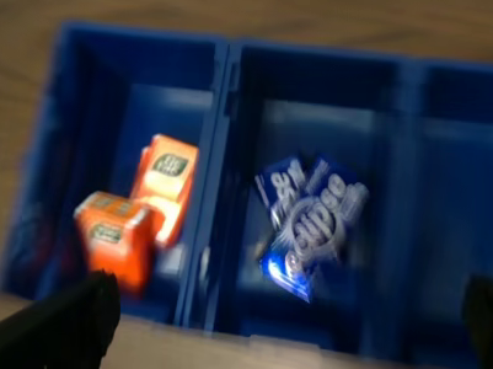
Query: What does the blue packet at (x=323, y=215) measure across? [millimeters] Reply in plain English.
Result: About 37 mm.
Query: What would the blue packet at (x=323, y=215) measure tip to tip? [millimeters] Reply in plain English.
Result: It's 83 mm long.
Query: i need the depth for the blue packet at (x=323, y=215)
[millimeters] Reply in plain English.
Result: Roughly 239 mm from the viewpoint.
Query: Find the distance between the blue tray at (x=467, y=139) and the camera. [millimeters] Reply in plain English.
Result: Roughly 281 mm.
